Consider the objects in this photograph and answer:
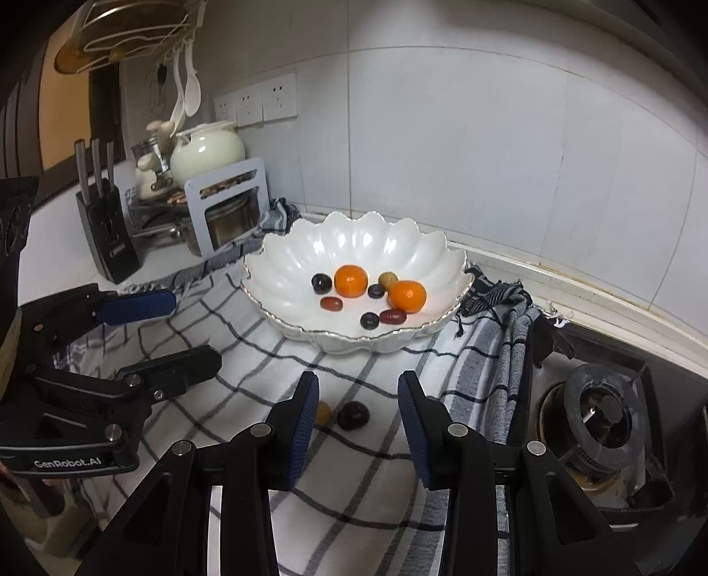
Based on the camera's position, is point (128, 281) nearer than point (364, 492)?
No

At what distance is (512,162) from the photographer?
0.990 ft

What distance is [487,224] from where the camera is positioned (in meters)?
0.377

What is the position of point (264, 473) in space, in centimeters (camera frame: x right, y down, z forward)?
(-2.7, 4.8, 6.4)

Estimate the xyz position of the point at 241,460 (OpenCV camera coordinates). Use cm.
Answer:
(-3.2, 4.3, 6.2)

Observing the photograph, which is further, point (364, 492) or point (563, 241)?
point (563, 241)

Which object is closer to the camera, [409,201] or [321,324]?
[321,324]

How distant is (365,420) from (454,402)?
82mm

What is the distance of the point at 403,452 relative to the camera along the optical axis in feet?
0.673

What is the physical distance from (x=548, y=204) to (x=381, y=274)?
27.4 cm

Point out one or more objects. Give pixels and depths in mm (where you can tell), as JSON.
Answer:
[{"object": "white scalloped bowl", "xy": [283, 275], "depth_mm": 374}, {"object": "gas hob", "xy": [602, 421]}, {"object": "knife block", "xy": [106, 239]}]

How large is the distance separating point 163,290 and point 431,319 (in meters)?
0.265

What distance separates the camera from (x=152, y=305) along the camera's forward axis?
0.471ft

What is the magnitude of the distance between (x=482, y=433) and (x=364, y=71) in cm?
49.5

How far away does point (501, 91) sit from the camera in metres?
0.246

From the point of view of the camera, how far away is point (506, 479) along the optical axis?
6.2 cm

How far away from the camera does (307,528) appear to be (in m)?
0.153

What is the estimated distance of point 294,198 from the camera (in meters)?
0.525
